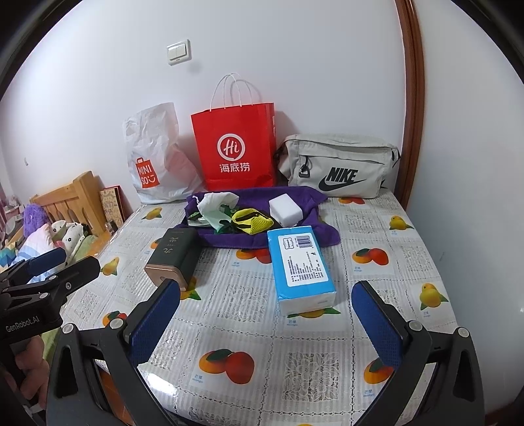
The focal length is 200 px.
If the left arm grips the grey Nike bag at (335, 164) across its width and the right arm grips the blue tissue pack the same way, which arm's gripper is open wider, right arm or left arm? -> left arm
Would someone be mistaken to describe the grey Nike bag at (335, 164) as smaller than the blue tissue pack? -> yes
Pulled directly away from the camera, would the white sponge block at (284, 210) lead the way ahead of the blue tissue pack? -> yes
